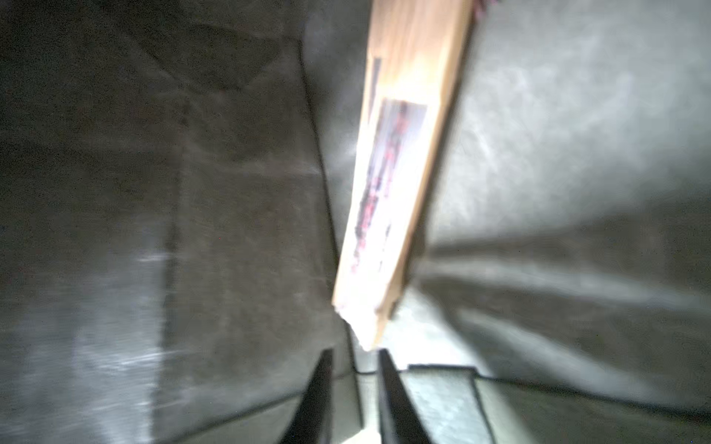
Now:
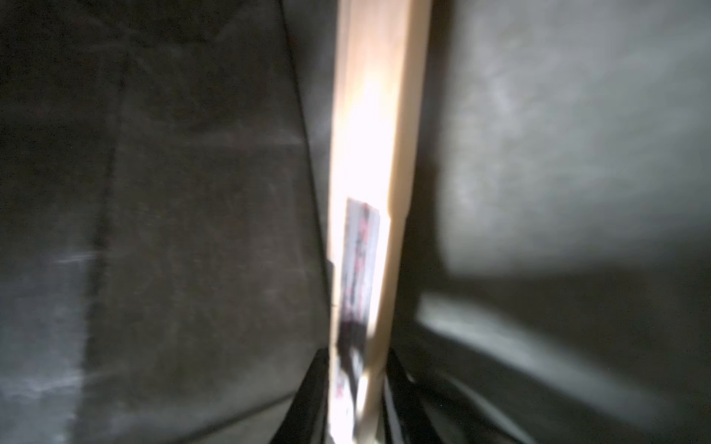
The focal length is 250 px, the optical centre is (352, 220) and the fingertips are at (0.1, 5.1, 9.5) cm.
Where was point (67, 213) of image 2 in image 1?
[146, 222]
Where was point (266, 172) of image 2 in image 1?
[292, 196]
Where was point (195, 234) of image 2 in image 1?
[238, 244]
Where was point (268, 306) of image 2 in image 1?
[297, 307]
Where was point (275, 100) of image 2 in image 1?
[297, 137]
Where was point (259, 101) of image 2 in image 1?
[284, 137]
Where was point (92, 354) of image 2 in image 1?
[168, 335]
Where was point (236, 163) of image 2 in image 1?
[268, 187]
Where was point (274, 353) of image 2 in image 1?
[303, 347]
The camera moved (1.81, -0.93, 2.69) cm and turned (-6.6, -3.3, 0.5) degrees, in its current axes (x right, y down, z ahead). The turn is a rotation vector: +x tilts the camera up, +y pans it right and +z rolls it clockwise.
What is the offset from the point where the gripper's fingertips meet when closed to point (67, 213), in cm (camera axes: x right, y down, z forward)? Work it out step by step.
Same point in image 1: (146, 222)
Lens distortion: small
With the camera's turn undone = (146, 222) rotated by (6.6, 3.3, -0.5) degrees = (168, 195)
Disparity in x = 168 - 67 = 101 px
Pixels from centre = 168 - 352 = -184 px
Depth = (focal length * move right - pixels from centre * move ahead) / disparity = (250 * 1.81 - (-184) * 2.69) / 101 = (452.5 - (-494.96)) / 101 = 947.46 / 101 = 9.4 cm
Right of the camera = (x - centre x) * depth / focal length = (67 - 352) * 9.4 / 250 = -10.7 cm
Down from the camera = (y - centre y) * depth / focal length = (213 - 220) * 9.4 / 250 = -0.3 cm
Offset = (right, down, depth) - fingertips = (-10.7, -0.3, 9.4) - (0.1, 5.1, 9.5) = (-10.8, -5.4, -0.1) cm
Would the fingertips close on that exact spot? no
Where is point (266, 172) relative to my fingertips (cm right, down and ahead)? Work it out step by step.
Same point in image 1: (292, 196)
Lens distortion: small
With the camera's turn undone = (292, 196) rotated by (6.6, 3.3, -0.5) degrees = (306, 167)
Disparity in x = 306 - 266 = 40 px
Pixels from centre = 306 - 352 = -46 px
Depth = (focal length * move right - pixels from centre * move ahead) / disparity = (250 * 1.81 - (-46) * 2.69) / 40 = (452.5 - (-123.74)) / 40 = 576.24 / 40 = 14.4 cm
Right of the camera ≈ -5.0 cm
Down from the camera ≈ -2.6 cm
Offset = (right, down, depth) - fingertips = (-5.0, -2.6, 14.4) - (0.1, 5.1, 9.5) = (-5.1, -7.7, 4.9) cm
Would the fingertips close on that exact spot? no
